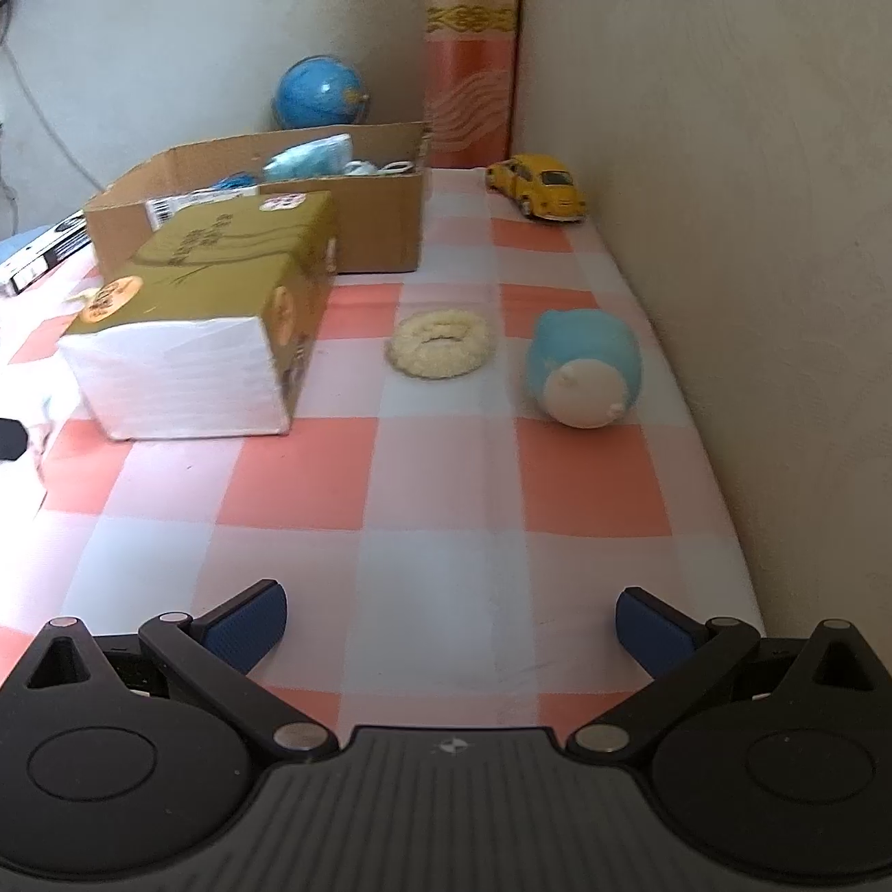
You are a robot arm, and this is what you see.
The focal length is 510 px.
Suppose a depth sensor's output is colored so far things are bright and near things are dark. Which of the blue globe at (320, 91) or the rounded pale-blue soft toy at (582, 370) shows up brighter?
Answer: the blue globe
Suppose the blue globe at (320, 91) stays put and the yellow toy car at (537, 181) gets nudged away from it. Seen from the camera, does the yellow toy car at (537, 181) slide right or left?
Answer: right
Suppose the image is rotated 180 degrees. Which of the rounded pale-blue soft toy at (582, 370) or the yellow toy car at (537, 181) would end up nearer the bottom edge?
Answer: the yellow toy car
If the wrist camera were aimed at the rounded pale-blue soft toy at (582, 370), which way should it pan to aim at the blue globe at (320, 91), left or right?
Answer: left
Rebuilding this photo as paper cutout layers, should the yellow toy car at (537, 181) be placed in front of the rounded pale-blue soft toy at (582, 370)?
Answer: no
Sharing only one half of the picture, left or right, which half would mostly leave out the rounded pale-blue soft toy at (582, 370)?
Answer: left
